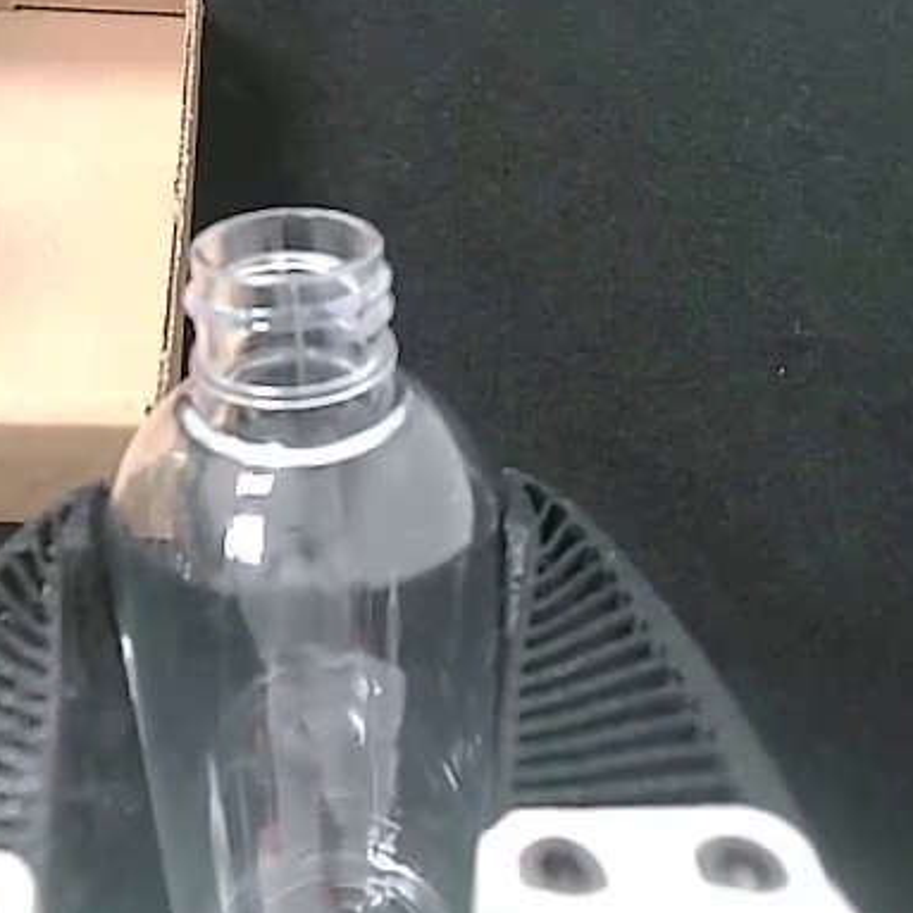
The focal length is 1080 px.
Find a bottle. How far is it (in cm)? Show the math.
Location: (306, 551)
Edge pixels: (115, 576), (501, 576)
Apparent span = 501 − 115 = 386 px
Physical span ≈ 4.1 cm
Depth = focal length × physical span ÷ apparent span = 1080 × 4.1 ÷ 386 = 11.5 cm
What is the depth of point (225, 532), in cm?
10.8
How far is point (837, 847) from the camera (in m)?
0.199
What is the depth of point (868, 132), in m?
0.278
